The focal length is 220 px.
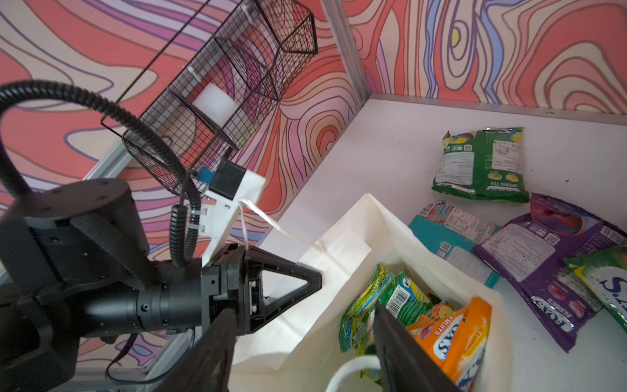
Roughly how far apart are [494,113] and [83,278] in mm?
686

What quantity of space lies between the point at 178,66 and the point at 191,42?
1.92 inches

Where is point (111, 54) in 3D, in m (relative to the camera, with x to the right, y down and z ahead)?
(-0.319, -0.220, 0.367)

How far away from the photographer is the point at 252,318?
7.84 inches

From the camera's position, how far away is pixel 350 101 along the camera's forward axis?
0.731 m

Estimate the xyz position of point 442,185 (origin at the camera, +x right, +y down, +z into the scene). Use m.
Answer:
(0.267, -0.019, 0.419)

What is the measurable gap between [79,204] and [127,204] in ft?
0.084

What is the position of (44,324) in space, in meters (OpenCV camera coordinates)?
(-0.178, 0.083, 0.151)

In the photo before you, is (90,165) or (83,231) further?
(90,165)

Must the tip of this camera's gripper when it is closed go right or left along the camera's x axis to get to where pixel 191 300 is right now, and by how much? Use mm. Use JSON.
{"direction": "left", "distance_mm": 95}

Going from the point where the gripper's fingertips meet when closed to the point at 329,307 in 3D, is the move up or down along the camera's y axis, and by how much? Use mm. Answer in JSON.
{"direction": "down", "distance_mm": 61}

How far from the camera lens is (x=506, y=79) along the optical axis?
449 millimetres

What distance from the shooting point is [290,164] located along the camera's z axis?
67.8 centimetres

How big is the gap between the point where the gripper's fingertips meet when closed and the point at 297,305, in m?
0.138

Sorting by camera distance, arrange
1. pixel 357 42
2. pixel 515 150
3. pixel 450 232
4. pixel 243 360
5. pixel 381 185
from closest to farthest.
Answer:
1. pixel 243 360
2. pixel 450 232
3. pixel 515 150
4. pixel 381 185
5. pixel 357 42

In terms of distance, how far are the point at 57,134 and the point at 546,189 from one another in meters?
0.809

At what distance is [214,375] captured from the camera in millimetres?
76

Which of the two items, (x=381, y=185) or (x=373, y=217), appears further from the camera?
(x=381, y=185)

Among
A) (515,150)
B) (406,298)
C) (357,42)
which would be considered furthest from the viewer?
(357,42)

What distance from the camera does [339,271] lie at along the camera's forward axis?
0.729 ft

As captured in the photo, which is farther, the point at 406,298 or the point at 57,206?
the point at 406,298

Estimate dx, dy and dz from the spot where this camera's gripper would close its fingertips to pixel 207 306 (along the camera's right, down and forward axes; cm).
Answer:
(-7.4, 2.9, 7.4)

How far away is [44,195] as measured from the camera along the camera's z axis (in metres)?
0.157

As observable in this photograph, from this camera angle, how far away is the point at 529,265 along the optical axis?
0.291 metres

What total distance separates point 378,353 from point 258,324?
14.0 cm

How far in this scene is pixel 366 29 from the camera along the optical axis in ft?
1.889

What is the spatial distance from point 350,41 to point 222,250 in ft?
2.119
